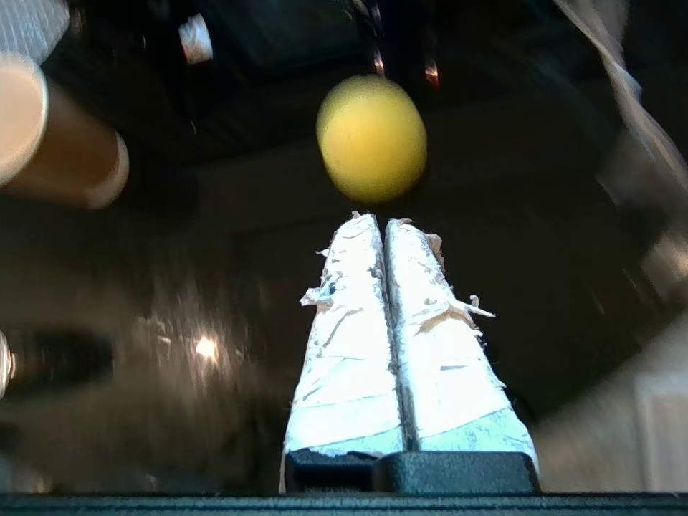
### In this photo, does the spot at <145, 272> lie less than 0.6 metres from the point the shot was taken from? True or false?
True.

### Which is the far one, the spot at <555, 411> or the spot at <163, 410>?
The spot at <163, 410>.

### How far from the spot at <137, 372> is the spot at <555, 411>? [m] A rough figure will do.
0.30 metres.

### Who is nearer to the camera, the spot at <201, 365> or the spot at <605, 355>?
The spot at <605, 355>.

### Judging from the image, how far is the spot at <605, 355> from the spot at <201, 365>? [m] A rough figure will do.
0.28 metres.

